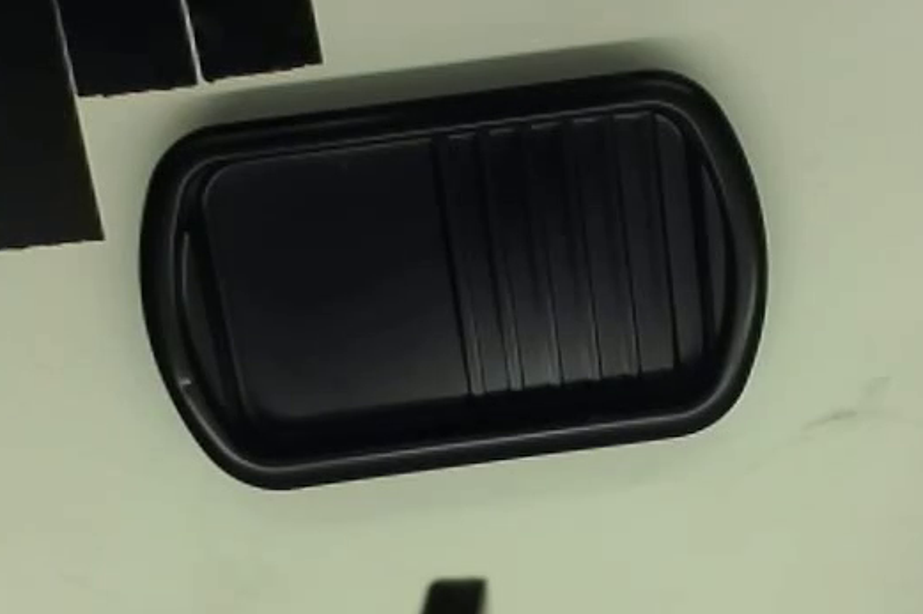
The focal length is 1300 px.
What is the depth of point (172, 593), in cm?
60.3
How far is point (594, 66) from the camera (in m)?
0.538
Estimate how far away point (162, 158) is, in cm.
54.0
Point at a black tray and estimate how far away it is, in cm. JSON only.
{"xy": [452, 273], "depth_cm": 55.1}
